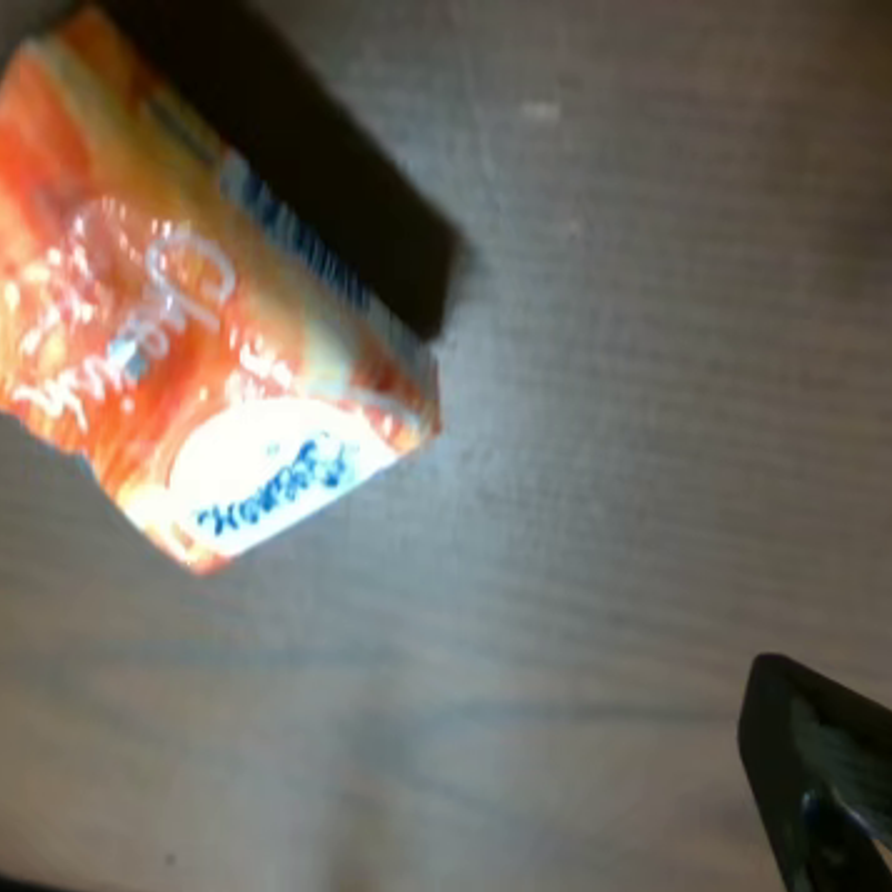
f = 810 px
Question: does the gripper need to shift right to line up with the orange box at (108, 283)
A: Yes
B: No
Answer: B: No

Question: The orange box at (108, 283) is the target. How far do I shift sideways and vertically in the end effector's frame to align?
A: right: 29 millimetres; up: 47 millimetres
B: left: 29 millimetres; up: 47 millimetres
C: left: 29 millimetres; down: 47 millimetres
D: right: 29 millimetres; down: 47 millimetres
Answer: B: left: 29 millimetres; up: 47 millimetres

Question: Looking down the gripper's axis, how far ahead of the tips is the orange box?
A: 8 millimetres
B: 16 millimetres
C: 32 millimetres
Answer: C: 32 millimetres

